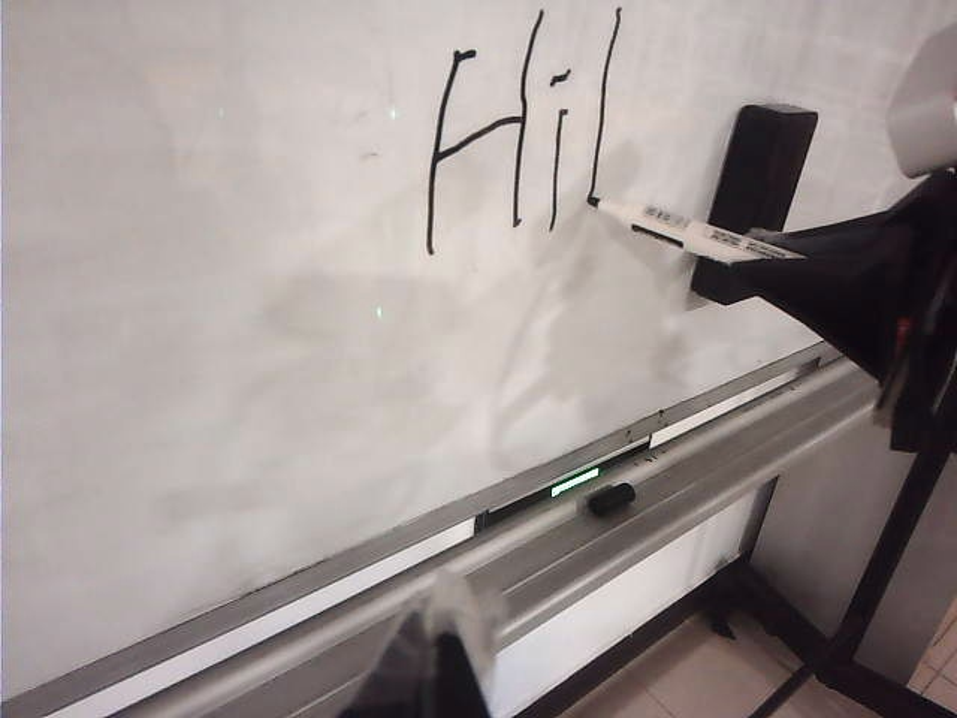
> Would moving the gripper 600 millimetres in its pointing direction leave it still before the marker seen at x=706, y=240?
no
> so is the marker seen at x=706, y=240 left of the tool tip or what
no
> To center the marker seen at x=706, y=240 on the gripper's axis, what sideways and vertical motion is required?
right: 110 millimetres / down: 28 millimetres
